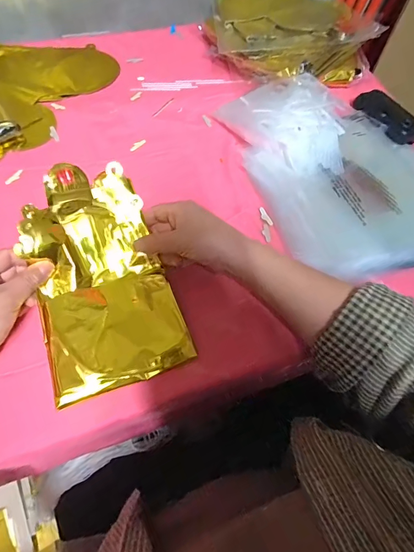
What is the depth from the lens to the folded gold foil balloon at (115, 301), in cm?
33.8
